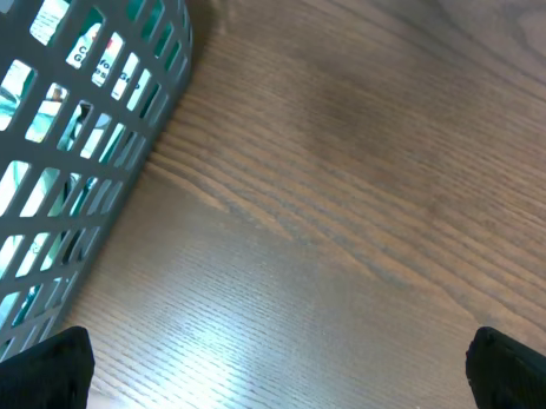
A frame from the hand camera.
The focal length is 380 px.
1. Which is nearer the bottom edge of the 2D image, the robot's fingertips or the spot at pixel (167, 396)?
the spot at pixel (167, 396)
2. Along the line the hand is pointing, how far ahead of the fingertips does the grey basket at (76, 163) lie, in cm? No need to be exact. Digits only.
13
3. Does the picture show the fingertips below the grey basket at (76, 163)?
yes
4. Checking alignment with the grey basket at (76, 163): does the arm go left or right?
left
